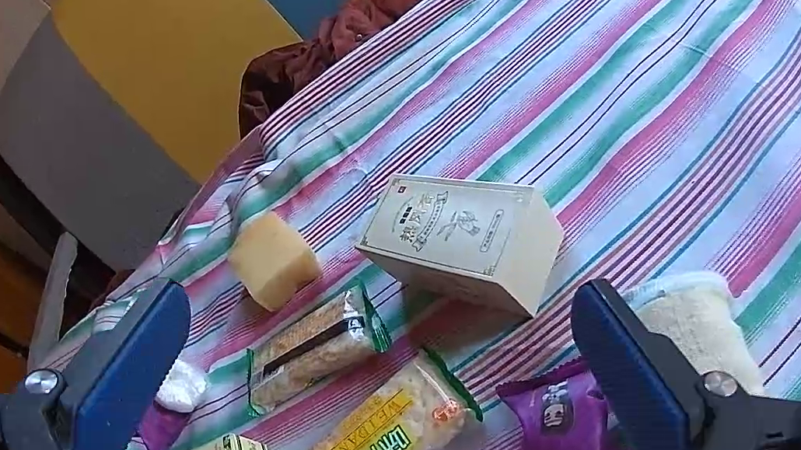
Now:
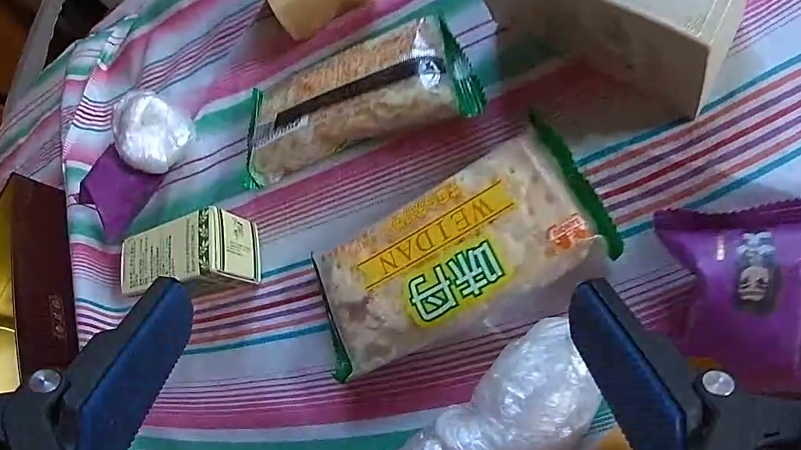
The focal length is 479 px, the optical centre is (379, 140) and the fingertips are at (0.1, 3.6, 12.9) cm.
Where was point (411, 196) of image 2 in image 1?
[353, 408]
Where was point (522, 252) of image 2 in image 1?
[421, 428]
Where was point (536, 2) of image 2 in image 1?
[410, 271]
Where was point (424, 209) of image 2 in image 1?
[360, 413]
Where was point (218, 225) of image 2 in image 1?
[237, 446]
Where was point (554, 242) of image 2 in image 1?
[438, 418]
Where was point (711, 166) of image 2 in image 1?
[546, 346]
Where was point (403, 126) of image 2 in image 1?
[344, 365]
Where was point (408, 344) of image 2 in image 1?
out of view
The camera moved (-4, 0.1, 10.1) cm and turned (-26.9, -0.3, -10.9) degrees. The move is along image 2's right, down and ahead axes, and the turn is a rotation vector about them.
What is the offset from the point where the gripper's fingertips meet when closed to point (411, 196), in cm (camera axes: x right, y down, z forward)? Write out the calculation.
Match in image 1: (353, 408)
Lens distortion: too large to triangulate
Estimated depth ~ 19.1 cm
Right of the camera = (x - centre x) * depth / focal length = (411 - 379) * 19.1 / 479 = 1.3 cm
Down from the camera = (y - centre y) * depth / focal length = (196 - 140) * 19.1 / 479 = 2.2 cm
Offset = (right, down, depth) - fingertips = (1.3, 2.2, 19.1) - (0.1, 3.6, 12.9) = (1.2, -1.4, 6.2) cm
Would closing now pinch that exact spot? no
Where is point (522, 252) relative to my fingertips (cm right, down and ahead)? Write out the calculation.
Match in image 1: (421, 428)
Lens distortion: too large to triangulate
Estimated depth ~ 14.1 cm
Right of the camera ~ 4.5 cm
Down from the camera ~ 3.5 cm
Offset = (right, down, depth) - fingertips = (4.5, 3.5, 14.1) - (0.1, 3.6, 12.9) = (4.4, -0.1, 1.2) cm
Would closing now pinch that exact spot? maybe
